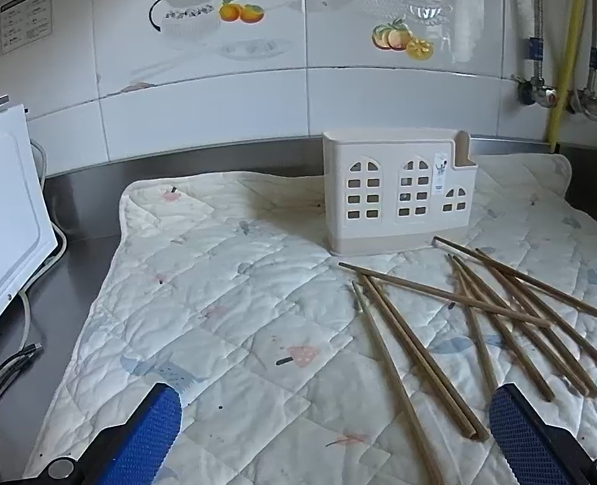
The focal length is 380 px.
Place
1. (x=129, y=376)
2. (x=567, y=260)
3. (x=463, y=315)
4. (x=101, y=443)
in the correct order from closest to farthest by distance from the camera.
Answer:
1. (x=101, y=443)
2. (x=129, y=376)
3. (x=463, y=315)
4. (x=567, y=260)

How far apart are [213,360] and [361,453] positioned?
15.2cm

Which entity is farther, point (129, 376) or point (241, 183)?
point (241, 183)

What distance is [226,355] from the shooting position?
0.320m

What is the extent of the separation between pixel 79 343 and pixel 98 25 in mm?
467

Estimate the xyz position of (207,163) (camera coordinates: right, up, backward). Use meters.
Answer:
(-0.140, 0.122, -0.569)

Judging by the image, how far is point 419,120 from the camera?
1.905 ft

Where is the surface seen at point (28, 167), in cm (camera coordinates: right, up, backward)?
(-40.5, 12.2, -46.0)

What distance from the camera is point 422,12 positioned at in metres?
0.499

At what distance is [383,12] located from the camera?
49.8 cm

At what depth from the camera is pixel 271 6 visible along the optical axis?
48.7 cm

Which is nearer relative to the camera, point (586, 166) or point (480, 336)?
point (480, 336)

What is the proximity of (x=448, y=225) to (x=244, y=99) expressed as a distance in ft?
1.139

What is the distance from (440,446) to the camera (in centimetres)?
22.1

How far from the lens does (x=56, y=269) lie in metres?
0.517

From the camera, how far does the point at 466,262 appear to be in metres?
0.432

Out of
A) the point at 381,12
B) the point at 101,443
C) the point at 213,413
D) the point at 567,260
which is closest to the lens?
the point at 101,443

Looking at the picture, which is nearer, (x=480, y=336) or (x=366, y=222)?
(x=480, y=336)

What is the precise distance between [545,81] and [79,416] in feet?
2.691

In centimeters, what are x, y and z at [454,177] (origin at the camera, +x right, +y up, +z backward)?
(18.9, 8.4, -43.9)

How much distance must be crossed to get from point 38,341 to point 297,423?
328 mm

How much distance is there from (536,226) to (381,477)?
48.3cm

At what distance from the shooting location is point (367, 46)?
0.523m
